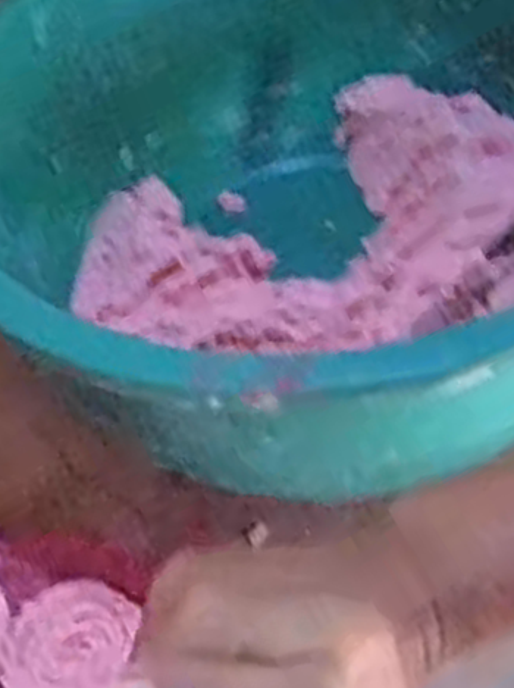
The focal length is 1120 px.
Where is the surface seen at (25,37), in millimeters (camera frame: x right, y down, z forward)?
(-148, -196, 705)

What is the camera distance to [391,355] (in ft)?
1.57

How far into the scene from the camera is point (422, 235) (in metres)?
0.72

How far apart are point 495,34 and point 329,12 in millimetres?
129

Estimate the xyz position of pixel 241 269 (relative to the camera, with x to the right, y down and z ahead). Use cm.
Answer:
(-1.0, -4.9, 73.3)

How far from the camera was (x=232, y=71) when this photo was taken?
2.654 ft

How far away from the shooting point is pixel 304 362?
1.570ft

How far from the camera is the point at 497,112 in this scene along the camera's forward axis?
76.9 cm

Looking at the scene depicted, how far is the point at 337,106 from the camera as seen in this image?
83.9 cm

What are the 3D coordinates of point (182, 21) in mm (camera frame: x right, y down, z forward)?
(-54, -231, 784)

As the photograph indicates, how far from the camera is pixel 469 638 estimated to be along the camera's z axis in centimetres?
37.4

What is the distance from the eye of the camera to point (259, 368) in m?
0.48

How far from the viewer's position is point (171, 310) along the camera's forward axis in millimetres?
675

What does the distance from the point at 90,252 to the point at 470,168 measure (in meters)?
0.26

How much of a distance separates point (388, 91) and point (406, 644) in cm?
54.1
